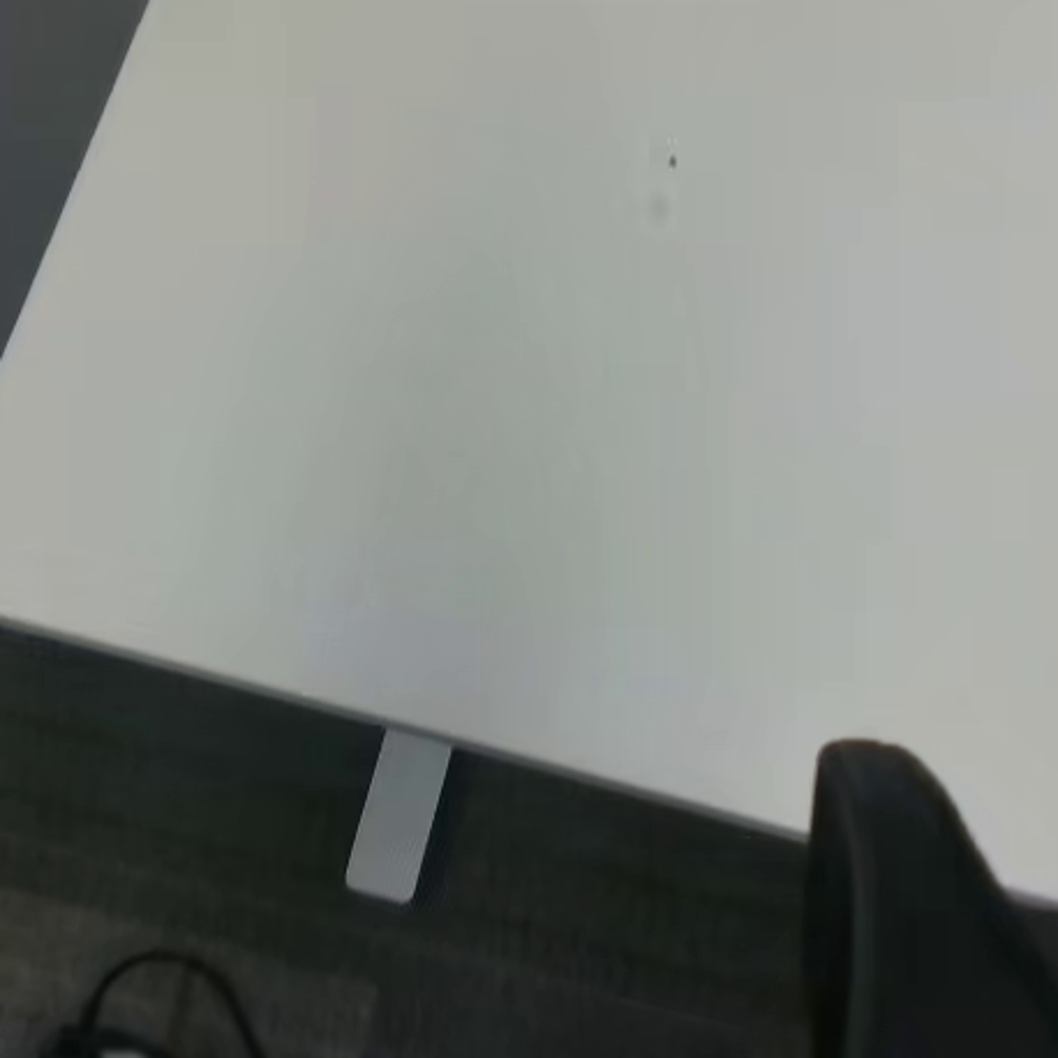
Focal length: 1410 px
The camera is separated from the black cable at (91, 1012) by 129.2 centimeters.
